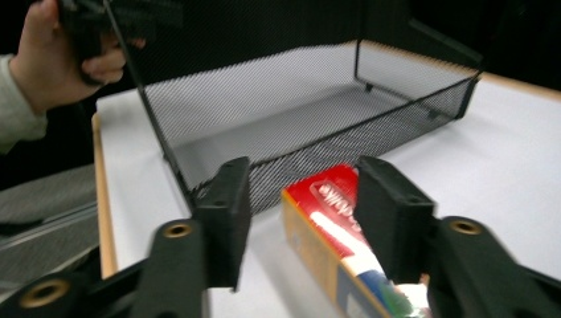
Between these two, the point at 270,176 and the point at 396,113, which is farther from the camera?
the point at 396,113

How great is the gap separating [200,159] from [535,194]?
12.13 inches

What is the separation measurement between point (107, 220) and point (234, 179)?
0.223 metres

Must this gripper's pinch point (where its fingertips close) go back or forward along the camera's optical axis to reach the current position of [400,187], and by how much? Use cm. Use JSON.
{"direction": "back", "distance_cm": 3.5}

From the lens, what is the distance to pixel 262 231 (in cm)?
22.8

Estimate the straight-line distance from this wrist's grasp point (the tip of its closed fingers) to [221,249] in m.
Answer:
0.049

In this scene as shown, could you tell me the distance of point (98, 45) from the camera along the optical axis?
306 millimetres

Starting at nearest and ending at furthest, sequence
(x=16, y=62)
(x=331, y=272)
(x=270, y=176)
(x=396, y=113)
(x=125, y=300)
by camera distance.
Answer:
(x=125, y=300), (x=331, y=272), (x=270, y=176), (x=396, y=113), (x=16, y=62)

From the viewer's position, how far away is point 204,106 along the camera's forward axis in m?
0.416

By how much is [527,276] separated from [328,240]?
0.105m

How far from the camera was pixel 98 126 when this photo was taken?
0.390 metres

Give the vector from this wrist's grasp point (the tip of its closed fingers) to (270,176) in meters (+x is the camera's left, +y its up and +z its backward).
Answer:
(0.016, -0.007, -0.100)

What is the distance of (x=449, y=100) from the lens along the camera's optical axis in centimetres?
28.9

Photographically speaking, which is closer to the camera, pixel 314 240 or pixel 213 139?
pixel 314 240

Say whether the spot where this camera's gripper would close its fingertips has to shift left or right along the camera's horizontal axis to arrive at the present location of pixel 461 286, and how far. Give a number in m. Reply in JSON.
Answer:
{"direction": "right", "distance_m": 0.026}

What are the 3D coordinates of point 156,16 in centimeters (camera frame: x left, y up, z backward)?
(14.9, 17.2, -34.6)

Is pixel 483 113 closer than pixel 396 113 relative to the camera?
No

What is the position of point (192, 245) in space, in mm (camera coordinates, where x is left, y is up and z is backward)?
(19, -19, -62)

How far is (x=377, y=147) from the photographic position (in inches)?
10.91

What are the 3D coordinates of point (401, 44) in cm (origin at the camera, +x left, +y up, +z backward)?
(-14.7, 13.8, -34.6)

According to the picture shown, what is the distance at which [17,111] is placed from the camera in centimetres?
33.6

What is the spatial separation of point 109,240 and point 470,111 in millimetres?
410

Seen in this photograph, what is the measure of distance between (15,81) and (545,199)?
53.6 centimetres

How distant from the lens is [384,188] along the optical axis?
0.078 metres

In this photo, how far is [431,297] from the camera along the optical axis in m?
0.069

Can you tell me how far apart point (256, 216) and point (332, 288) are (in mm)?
94

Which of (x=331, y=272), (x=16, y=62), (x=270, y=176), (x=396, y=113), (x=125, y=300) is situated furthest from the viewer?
(x=16, y=62)
